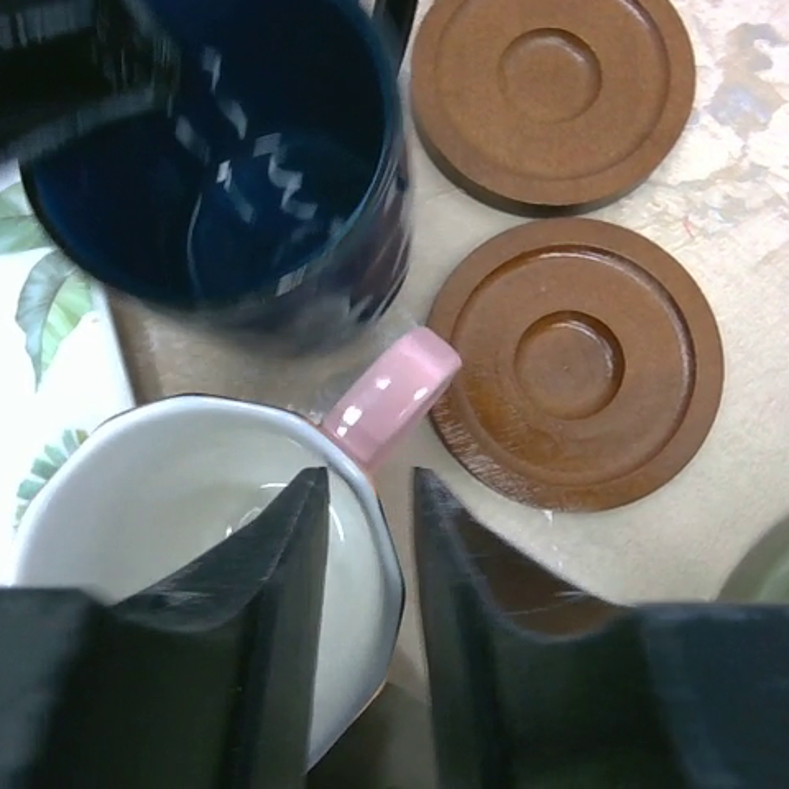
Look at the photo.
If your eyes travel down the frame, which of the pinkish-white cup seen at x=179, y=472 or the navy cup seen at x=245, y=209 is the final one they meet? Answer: the pinkish-white cup
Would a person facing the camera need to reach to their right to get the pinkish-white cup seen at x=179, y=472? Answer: yes
